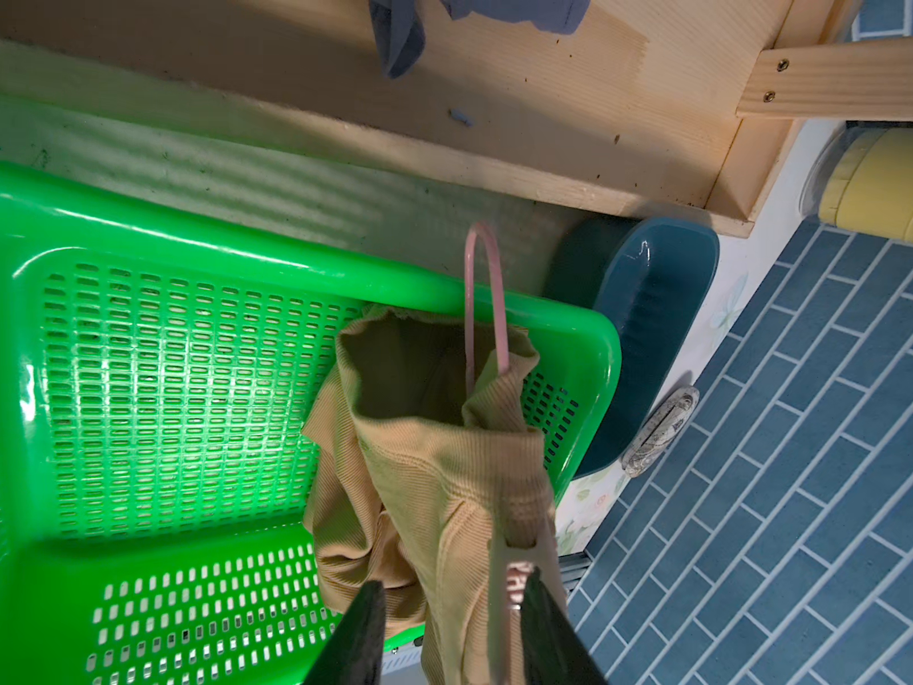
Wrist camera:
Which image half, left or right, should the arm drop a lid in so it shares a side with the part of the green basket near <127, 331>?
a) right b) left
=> b
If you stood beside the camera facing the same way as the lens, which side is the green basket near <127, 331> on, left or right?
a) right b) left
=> b
